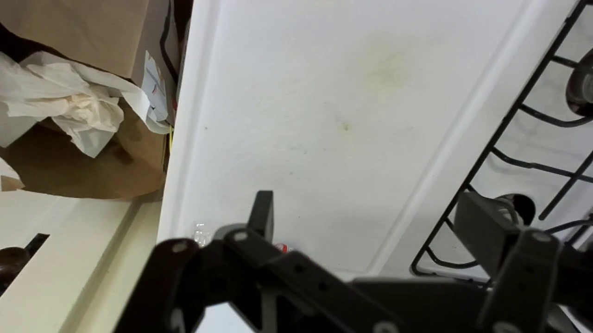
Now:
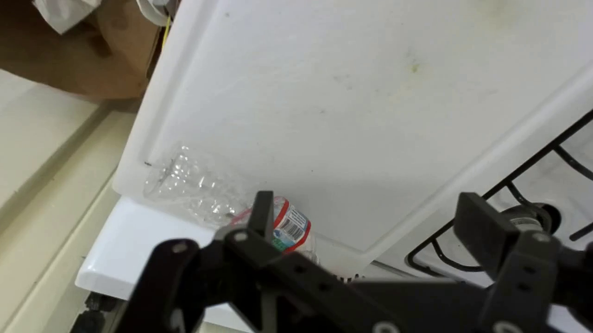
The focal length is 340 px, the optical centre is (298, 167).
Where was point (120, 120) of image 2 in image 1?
[150, 210]
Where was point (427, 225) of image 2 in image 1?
[416, 236]
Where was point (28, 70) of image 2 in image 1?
[74, 190]
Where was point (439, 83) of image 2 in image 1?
[368, 132]
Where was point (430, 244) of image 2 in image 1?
[425, 252]
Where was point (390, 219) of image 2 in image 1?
[376, 240]
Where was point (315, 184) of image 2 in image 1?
[305, 226]
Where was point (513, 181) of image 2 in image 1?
[470, 183]
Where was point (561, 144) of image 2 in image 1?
[495, 145]
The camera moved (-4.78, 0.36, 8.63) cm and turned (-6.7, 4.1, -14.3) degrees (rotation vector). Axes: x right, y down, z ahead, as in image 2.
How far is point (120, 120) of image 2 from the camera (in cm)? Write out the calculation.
Match in image 1: (150, 210)
Lens distortion: small
Without the rotation = (150, 210) rotated by (6.7, -4.1, 14.3) degrees = (119, 129)
Disparity in y = 129 - 120 = 9 px, too small to triangulate
Depth ~ 55.5 cm
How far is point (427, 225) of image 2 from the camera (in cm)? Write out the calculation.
Match in image 1: (416, 236)
Lens distortion: small
Without the rotation = (416, 236) rotated by (6.7, -4.1, 14.3) degrees = (373, 218)
Disparity in x = 373 - 427 = -54 px
Pixels from centre = 373 - 298 = 75 px
Depth = (focal length * move right - pixels from centre * move ahead) / disparity = (340 * (-4.78) - 75 * 8.63) / (-54) = (-1625.2 - 647.25) / (-54) = -2272.45 / (-54) = 42.1 cm
